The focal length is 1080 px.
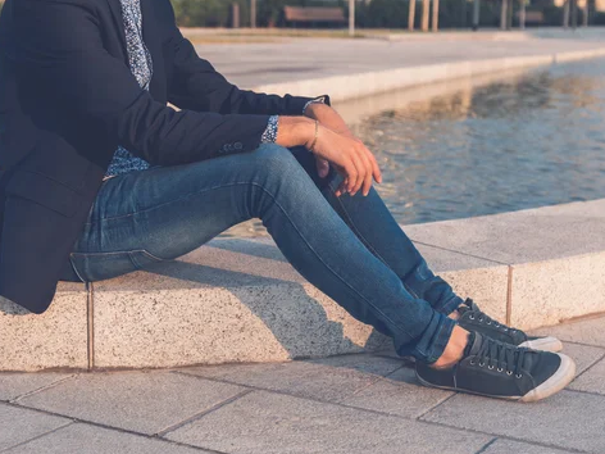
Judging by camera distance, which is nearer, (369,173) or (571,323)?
(369,173)

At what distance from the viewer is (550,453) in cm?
321

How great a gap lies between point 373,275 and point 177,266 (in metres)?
0.99

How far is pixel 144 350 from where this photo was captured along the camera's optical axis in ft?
12.9

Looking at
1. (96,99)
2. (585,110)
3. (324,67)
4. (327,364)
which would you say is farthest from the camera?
(324,67)

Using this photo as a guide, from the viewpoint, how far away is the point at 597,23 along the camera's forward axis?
229ft

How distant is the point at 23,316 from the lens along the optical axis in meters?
3.82

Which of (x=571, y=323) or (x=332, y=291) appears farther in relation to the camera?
(x=571, y=323)

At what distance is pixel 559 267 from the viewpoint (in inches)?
178

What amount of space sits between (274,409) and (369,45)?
86.3 ft

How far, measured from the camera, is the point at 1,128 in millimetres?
3634

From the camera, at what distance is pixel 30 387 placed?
3731 millimetres

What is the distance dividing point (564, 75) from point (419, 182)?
14.5 metres

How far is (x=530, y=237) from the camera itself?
4.87 m

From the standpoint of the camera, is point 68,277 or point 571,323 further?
point 571,323

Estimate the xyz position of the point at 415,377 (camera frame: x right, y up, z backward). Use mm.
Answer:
(404, -536, -3849)

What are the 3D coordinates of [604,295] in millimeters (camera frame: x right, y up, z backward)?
(1313, -298, -4712)

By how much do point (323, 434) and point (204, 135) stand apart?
3.39ft

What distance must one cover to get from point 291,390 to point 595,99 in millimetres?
13343

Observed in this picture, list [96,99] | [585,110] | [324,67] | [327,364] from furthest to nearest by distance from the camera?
[324,67] > [585,110] > [327,364] > [96,99]

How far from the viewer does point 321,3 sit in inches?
1956

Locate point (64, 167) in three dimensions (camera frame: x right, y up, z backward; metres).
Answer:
(-0.77, 0.19, -3.52)

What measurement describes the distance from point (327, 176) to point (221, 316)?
2.14ft
